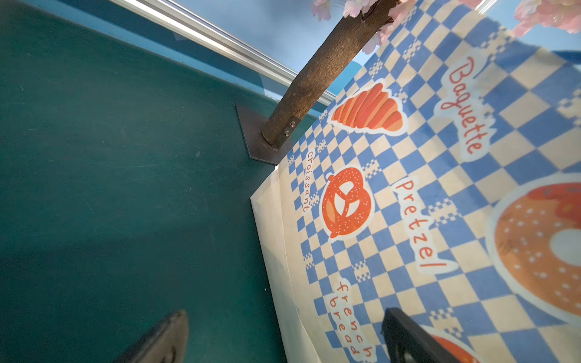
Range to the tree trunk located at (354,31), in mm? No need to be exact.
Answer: 287
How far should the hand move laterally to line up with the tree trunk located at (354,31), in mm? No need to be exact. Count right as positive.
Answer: 97
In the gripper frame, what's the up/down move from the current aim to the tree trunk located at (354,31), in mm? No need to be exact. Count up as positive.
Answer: 150
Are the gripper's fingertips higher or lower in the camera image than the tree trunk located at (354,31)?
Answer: lower
